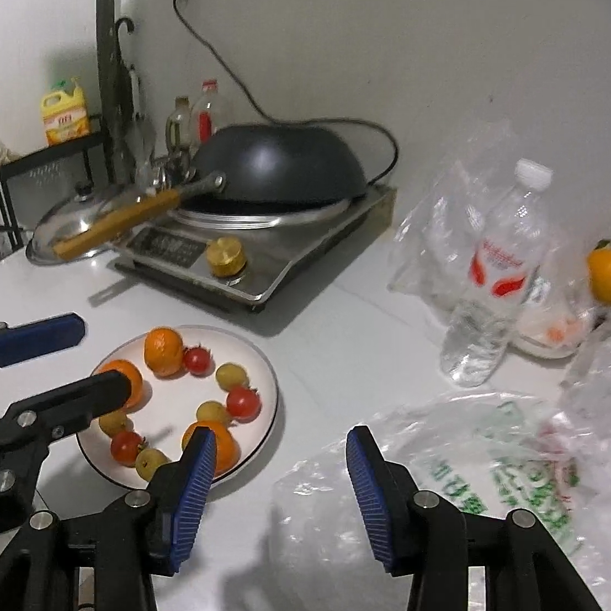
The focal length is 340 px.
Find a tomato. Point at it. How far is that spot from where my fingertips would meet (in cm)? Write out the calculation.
Where the fingertips would meet: pixel (283, 438), depth ≈ 12.9 cm
Tomato: pixel (244, 403), depth ≈ 26.5 cm
Forward = object depth − fingertip depth = 26.5 − 12.9 = 13.6 cm
Right of the fingertips ≈ -3.0 cm
Down from the fingertips ≈ 1.0 cm
Distance = √(forward² + right² + down²) = √(13.6² + (-3.0)² + 1.0²) = 14.0 cm
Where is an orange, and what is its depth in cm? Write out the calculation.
Position in the image: (164, 348)
Edge pixels: (164, 327), (164, 376)
Apparent span = 376 − 327 = 49 px
Physical span ≈ 4.5 cm
Depth = focal length × physical span / apparent span = 340 × 4.5 / 49 = 31.2 cm
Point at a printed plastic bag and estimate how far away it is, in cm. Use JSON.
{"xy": [493, 452], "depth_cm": 24.1}
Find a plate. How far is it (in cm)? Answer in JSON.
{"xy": [170, 400], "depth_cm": 29.2}
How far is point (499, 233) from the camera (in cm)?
22.5
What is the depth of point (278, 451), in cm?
26.5
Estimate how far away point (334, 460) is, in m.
0.25
